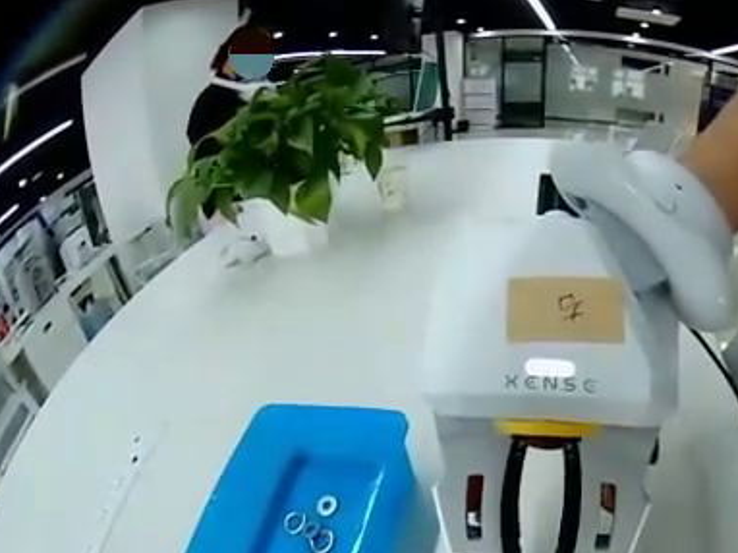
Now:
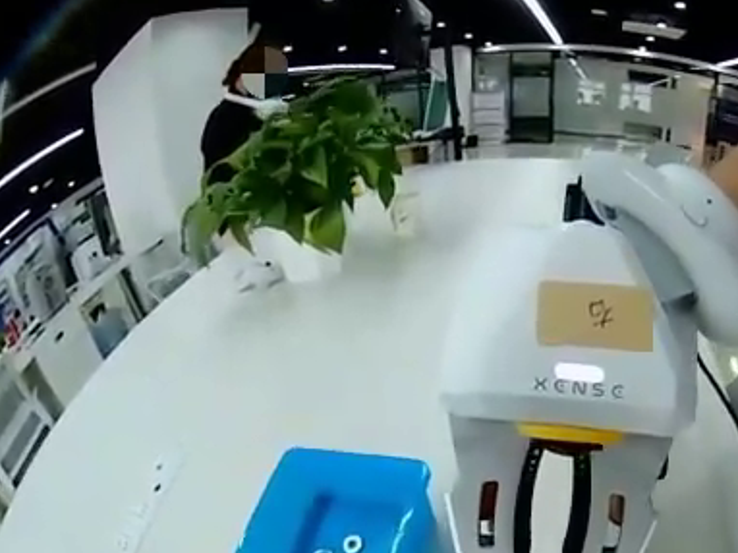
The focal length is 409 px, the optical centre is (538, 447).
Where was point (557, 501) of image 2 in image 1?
[545, 460]
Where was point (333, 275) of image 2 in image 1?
[319, 247]
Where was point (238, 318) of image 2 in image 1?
[223, 292]
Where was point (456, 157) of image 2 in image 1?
[446, 138]
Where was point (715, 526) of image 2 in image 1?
[714, 488]
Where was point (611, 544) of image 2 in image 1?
moved
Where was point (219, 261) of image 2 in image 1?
[205, 241]
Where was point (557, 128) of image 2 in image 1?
[549, 114]
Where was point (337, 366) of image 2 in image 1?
[319, 331]
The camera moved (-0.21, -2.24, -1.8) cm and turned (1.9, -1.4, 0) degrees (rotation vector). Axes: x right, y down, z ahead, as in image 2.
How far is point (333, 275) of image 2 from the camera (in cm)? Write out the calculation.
Same point in image 1: (319, 247)
Lens distortion: too large to triangulate
Depth: about 59.4 cm
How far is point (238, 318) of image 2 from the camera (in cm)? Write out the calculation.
Same point in image 1: (223, 292)
Lens distortion: too large to triangulate
Depth: about 52.5 cm
